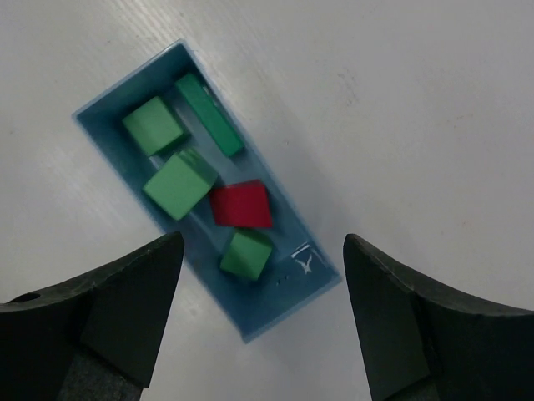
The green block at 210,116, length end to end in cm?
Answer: 6.0 centimeters.
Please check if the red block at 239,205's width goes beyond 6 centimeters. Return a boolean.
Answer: False
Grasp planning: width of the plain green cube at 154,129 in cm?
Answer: 3.0 centimeters.
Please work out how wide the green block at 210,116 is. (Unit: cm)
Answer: 1.4 centimeters.
